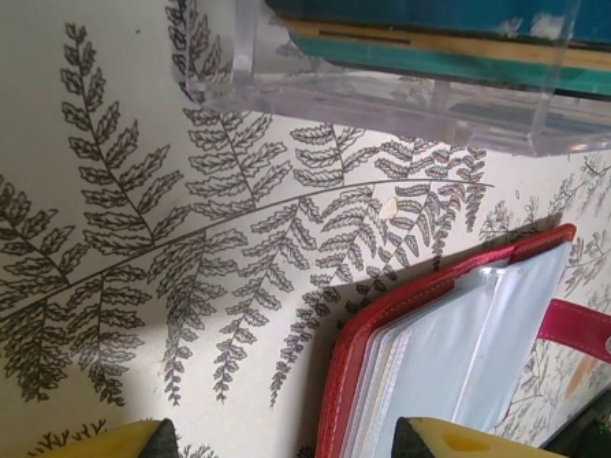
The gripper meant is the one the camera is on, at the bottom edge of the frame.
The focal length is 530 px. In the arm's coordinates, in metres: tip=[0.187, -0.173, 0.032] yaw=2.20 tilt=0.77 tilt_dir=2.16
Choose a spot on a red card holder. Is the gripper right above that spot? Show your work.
Red card holder: pixel (606, 338)
Where the gripper would land: (209, 381)
Error right in the image ≈ 0.184 m
Error up in the image ≈ -0.071 m (measured parallel to the ground, though from here the point appears above the landing spot)
Image right, in the arm's axes = (cos(yaw), sin(yaw)) = (cos(2.20), sin(2.20)) = (-0.589, 0.808)
Image up, in the arm's axes = (-sin(yaw), cos(yaw)) = (-0.808, -0.589)
Move = error right * image right + error up * image up = 0.184 * (-0.589, 0.808) + (-0.071) * (-0.808, -0.589) = (-0.051, 0.190) m
New position = tip + move = (0.187, -0.173) + (-0.051, 0.190) = (0.136, 0.017) m
Distance to move = sqrt((-0.051)^2 + 0.190^2) = 0.197 m
Lined up (within 0.02 m)? 0.197 >= 0.02, so no
